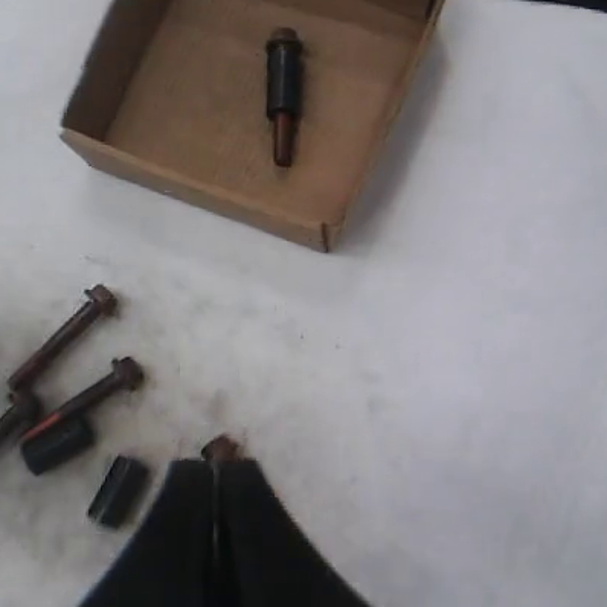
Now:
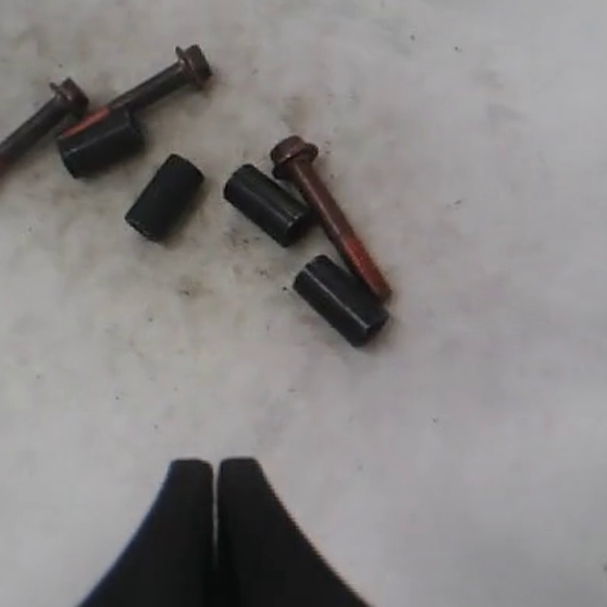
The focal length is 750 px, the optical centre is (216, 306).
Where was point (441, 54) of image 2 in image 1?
[324, 350]
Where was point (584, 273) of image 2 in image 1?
[451, 536]
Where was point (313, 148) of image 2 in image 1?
[236, 444]
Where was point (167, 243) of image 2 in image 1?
[123, 528]
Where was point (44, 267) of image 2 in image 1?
[21, 557]
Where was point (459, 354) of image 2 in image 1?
out of view
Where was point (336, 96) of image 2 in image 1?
[246, 389]
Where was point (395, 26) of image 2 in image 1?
[286, 326]
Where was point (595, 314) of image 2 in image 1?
[462, 571]
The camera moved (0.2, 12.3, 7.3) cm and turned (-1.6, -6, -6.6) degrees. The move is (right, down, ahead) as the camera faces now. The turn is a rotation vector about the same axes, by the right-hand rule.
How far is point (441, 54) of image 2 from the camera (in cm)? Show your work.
Match in image 1: (324, 350)
Lens distortion: small
Without the rotation = (324, 350) rotated by (1.6, 6, 6.6) degrees = (401, 347)
Parallax in y = 347 - 54 = 293 px
Pixels from centre = 347 - 306 = 41 px
Depth = (focal length * move down - pixels from centre * move ahead) / parallax = (750 * 12.3 - 41 * 7.3) / 293 = (9225 - 299.3) / 293 = 8925.7 / 293 = 30.5 cm
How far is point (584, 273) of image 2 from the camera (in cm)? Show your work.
Match in image 1: (451, 536)
Lens distortion: small
Without the rotation = (451, 536) rotated by (1.6, 6, 6.6) degrees = (510, 552)
Parallax in y = 552 - 273 = 279 px
Pixels from centre = 552 - 306 = 246 px
Depth = (focal length * move down - pixels from centre * move ahead) / parallax = (750 * 12.3 - 246 * 7.3) / 279 = (9225 - 1795.8) / 279 = 7429.2 / 279 = 26.6 cm
